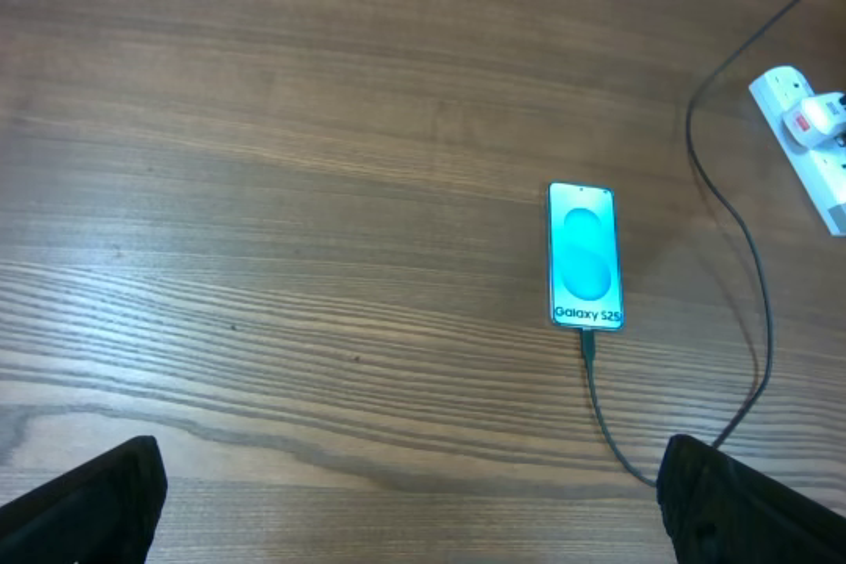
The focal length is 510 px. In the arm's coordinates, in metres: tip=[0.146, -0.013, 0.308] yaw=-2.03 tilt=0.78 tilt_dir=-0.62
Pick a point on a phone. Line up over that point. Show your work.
Phone: at (586, 273)
Where the gripper would land: (344, 451)
Error right in the picture ≈ 0.219 m
Error up in the picture ≈ 0.162 m
Picture right, in the arm's axes = (cos(yaw), sin(yaw)) = (cos(-2.03), sin(-2.03)) = (-0.443, -0.896)
Picture up, in the arm's axes = (-sin(yaw), cos(yaw)) = (0.896, -0.443)
Move = error right × picture right + error up × picture up = 0.219 × (-0.443, -0.896) + 0.162 × (0.896, -0.443) = (0.048, -0.268) m
Target = tip + move = (0.146, -0.013) + (0.048, -0.268) = (0.194, -0.281) m
Distance to move = √(0.048² + (-0.268)²) = 0.272 m
Lined up already (within 0.02 m)? 0.272 ≥ 0.02, so no
